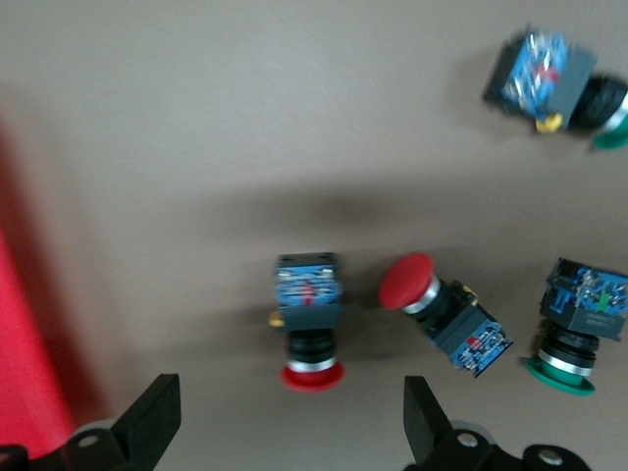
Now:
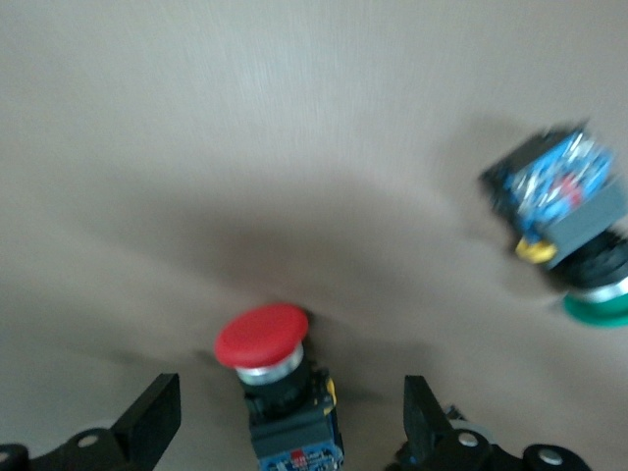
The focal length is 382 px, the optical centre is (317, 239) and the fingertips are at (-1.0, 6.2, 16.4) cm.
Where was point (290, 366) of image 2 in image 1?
[435, 289]
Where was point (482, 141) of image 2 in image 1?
[470, 76]
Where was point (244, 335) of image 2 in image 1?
[397, 285]
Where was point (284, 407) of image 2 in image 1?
[446, 314]
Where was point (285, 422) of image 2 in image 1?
[452, 324]
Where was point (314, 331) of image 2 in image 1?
[437, 261]
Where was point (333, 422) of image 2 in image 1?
[481, 308]
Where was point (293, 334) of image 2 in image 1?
[426, 270]
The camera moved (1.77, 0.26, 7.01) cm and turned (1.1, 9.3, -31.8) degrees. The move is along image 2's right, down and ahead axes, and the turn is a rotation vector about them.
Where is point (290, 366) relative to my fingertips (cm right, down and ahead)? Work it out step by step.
Match in image 1: (435, 289)
Lens distortion: small
Corrected for the turn = (435, 289) rotated by (-1.1, -9.3, 31.8) degrees = (329, 331)
Parallax in x = 329 - 290 = 39 px
Pixels from centre = 329 - 317 = 12 px
Depth = (focal length · move right - pixels from centre · move ahead) / parallax = (382 · 1.77 - 12 · 7.01) / 39 = (676.14 - 84.12) / 39 = 592.02 / 39 = 15.2 cm
Right of the camera = (x - centre x) · depth / focal length = (290 - 317) · 15.2 / 382 = -1.1 cm
Down from the camera = (y - centre y) · depth / focal length = (366 - 239) · 15.2 / 382 = 5.1 cm
From the fingertips = (right, down, depth) - fingertips = (-1.1, 5.1, 15.2) - (-1.0, 6.2, 16.4) = (-0.1, -1.1, -1.2) cm
Between the fingers? maybe
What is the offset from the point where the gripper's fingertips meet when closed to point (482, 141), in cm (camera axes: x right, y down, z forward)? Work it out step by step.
Match in image 1: (470, 76)
Lens distortion: small
Corrected for the turn = (470, 76) rotated by (-1.1, -9.3, 31.8) degrees = (459, 176)
Parallax in y = 176 - 141 = 35 px
Pixels from centre = 176 - 239 = -63 px
Depth = (focal length · move down - pixels from centre · move ahead) / parallax = (382 · 0.26 - (-63) · 7.01) / 35 = (99.32 - (-441.63)) / 35 = 540.95 / 35 = 15.5 cm
Right of the camera = (x - centre x) · depth / focal length = (482 - 317) · 15.5 / 382 = 6.7 cm
Down from the camera = (y - centre y) · depth / focal length = (141 - 239) · 15.5 / 382 = -4.0 cm
From the fingertips = (right, down, depth) - fingertips = (6.7, -4.0, 15.5) - (-1.0, 6.2, 16.4) = (7.7, -10.2, -0.9) cm
Between the fingers? no
